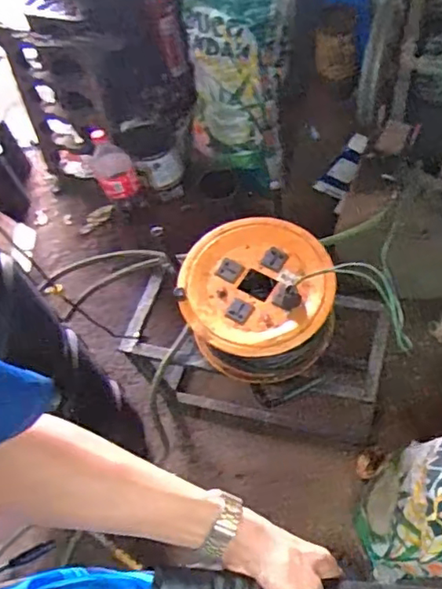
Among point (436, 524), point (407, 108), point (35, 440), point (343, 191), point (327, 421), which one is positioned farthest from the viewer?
point (343, 191)

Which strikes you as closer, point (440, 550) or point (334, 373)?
point (440, 550)

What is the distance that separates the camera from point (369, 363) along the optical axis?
1.120m

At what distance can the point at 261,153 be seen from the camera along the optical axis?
163.6 centimetres

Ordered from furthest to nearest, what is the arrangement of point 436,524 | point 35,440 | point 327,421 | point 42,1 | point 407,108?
point 42,1
point 327,421
point 407,108
point 436,524
point 35,440

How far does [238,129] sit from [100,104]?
396mm

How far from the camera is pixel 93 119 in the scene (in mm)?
1732

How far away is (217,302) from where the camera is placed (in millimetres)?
1079

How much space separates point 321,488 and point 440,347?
48.6 cm

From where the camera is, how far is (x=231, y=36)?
1481 millimetres

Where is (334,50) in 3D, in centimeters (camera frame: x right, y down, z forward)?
(33.4, -70.5, 165.2)

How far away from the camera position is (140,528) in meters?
0.482

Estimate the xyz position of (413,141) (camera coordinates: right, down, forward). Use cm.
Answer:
(39.2, -31.2, 113.0)

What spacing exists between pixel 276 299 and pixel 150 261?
36.5 cm

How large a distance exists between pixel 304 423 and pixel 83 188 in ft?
3.173

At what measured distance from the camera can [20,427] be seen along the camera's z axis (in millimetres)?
431

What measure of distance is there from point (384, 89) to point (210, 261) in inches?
23.55

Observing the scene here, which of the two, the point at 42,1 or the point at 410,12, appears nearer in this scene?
the point at 410,12

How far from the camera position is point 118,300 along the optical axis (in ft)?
5.031

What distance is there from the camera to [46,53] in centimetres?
166.3

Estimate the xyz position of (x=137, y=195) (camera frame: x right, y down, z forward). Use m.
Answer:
(-0.224, -0.285, 1.763)

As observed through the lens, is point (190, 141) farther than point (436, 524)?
Yes

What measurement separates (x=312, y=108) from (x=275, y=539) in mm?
1490
